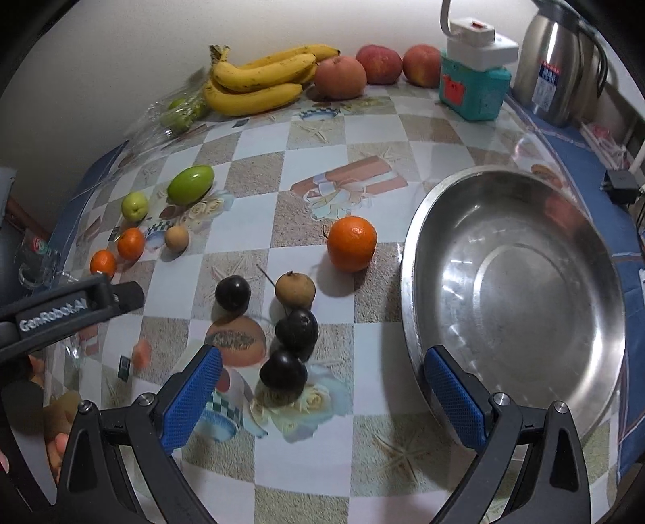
Edge to edge, how wide is the orange at (x=352, y=235), in centimeters? Leave out the unit.
Answer:
3.0
Estimate depth: the teal box. In centimeters, please. Leave out the unit.
Answer:
19.0
